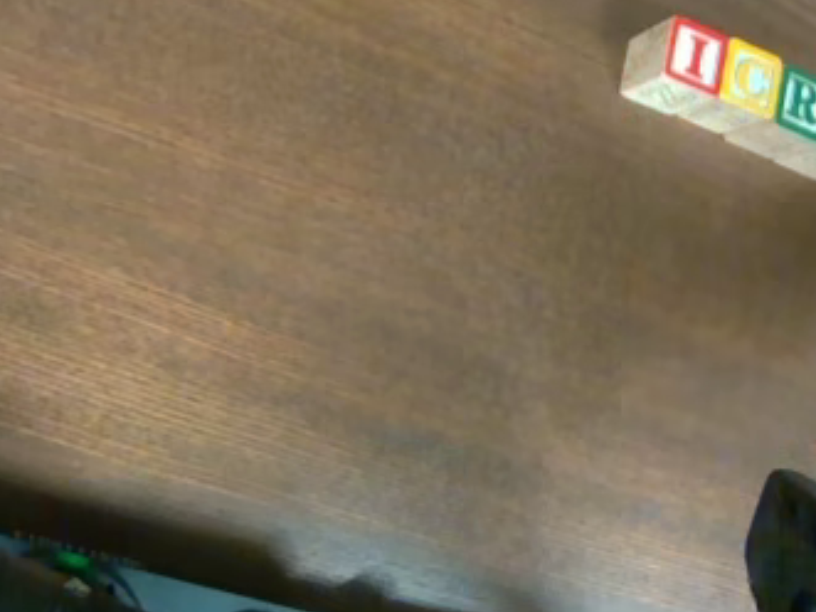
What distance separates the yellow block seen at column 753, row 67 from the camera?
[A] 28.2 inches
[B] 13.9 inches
[B] 13.9 inches
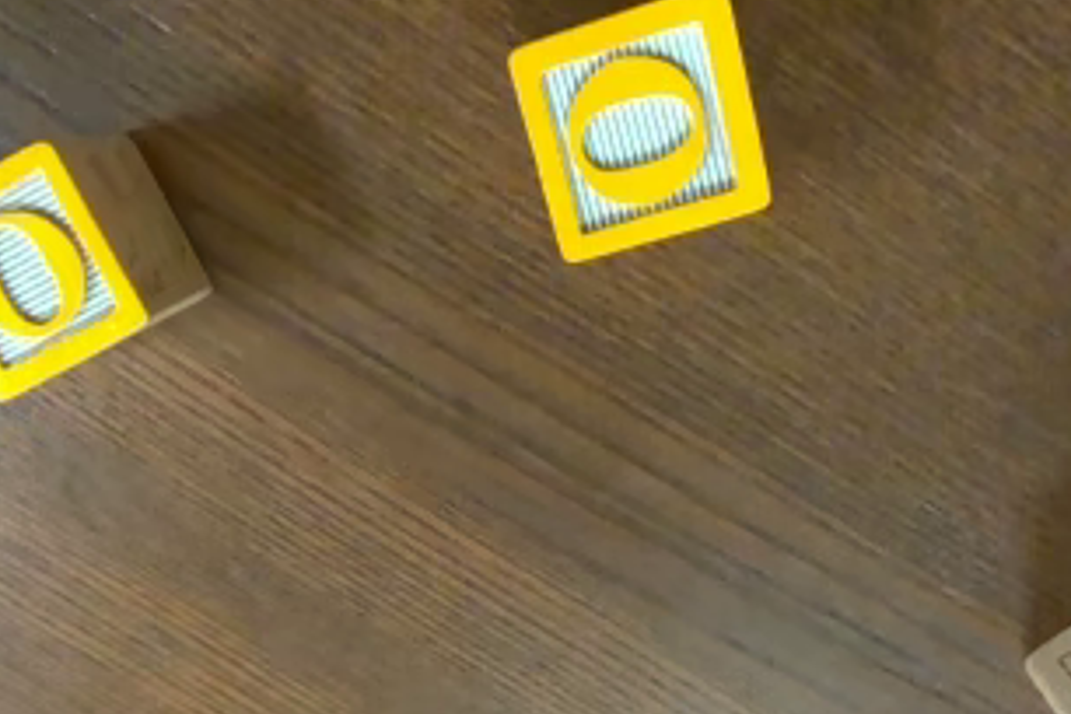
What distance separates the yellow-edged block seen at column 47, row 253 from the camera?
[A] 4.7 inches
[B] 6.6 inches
[B] 6.6 inches
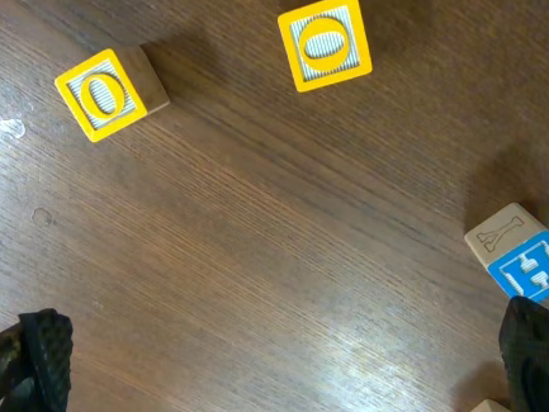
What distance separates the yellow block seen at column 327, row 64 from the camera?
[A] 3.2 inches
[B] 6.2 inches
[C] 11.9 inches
[B] 6.2 inches
